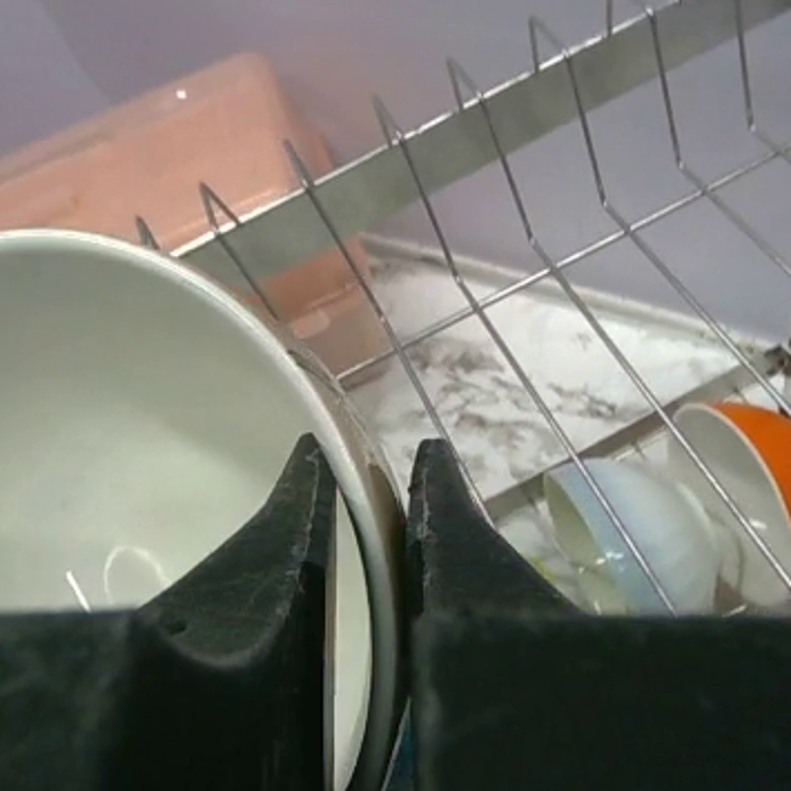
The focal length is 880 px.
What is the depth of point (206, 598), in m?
0.08
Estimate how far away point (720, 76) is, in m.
0.50
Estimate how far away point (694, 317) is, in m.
0.68
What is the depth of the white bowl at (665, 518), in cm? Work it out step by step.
True span ≈ 8.2 cm
Edges: (555, 536), (711, 536)
Span in the image = 711 − 555 = 156 px
Depth = focal length × true span ÷ span in the image = 880 × 8.2 ÷ 156 = 46.3 cm
